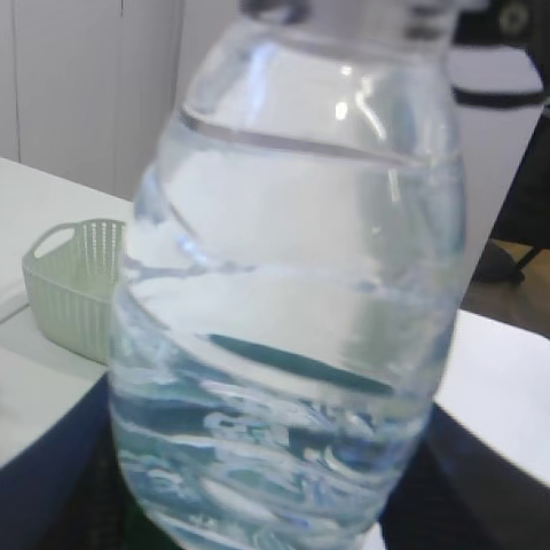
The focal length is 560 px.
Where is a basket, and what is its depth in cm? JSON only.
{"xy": [78, 321], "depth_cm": 56.3}
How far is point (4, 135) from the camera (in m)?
1.32
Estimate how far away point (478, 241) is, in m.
1.57
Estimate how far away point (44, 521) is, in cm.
6.7
